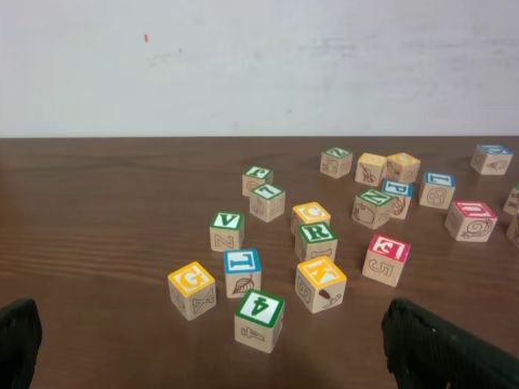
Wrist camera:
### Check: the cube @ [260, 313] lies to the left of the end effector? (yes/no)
no

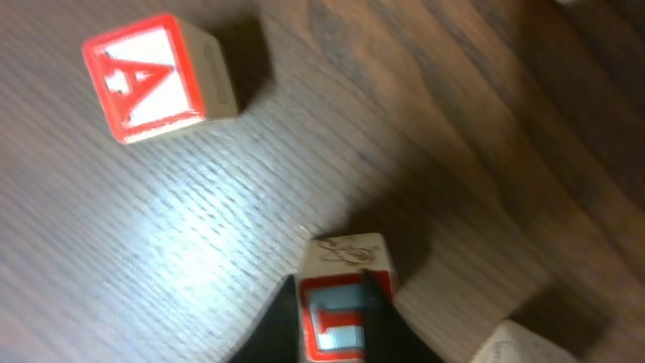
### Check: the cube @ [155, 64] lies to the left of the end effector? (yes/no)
yes

